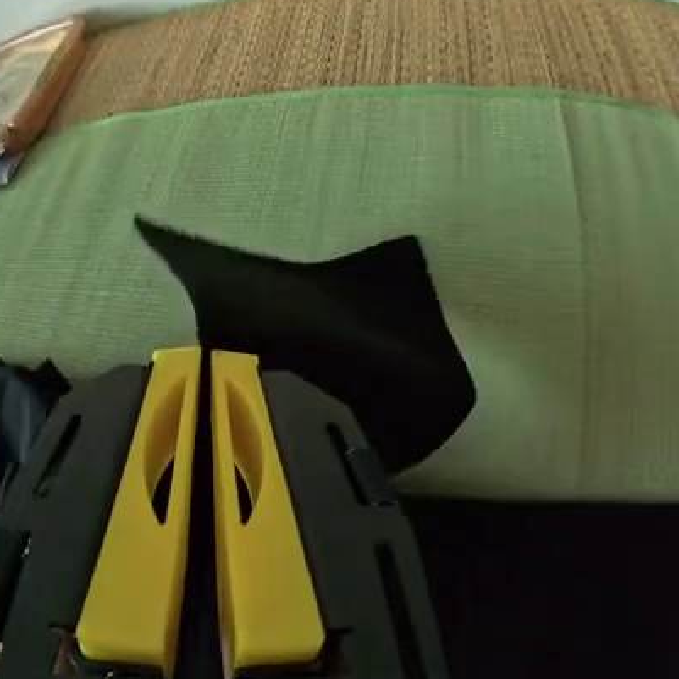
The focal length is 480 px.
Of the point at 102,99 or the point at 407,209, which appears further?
the point at 102,99

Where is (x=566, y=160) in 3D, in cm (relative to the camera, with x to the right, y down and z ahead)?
(28.1, -21.0, 53.7)

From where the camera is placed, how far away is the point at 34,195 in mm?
707

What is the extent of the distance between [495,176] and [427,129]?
11.0cm

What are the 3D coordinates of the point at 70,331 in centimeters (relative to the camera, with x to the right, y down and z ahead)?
(-36.7, -1.6, 58.4)

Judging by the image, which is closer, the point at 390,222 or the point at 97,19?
the point at 390,222

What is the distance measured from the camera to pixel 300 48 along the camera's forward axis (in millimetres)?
691

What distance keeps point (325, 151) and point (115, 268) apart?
12.84 inches

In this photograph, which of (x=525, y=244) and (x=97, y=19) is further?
(x=97, y=19)

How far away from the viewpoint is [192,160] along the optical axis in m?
0.647

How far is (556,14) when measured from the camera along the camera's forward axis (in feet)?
2.093

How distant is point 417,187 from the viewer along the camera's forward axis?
0.558 meters

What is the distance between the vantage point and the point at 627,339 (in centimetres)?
45.1

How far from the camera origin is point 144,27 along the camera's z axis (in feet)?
2.701

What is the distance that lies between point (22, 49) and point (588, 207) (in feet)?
3.801

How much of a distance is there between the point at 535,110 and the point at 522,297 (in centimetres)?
26.9

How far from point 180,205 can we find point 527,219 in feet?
1.446

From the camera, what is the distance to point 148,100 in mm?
725

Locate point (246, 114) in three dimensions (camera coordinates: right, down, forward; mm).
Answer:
(-122, -334, 658)

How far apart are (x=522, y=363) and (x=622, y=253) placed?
0.175 m

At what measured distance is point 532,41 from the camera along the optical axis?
62.1 cm
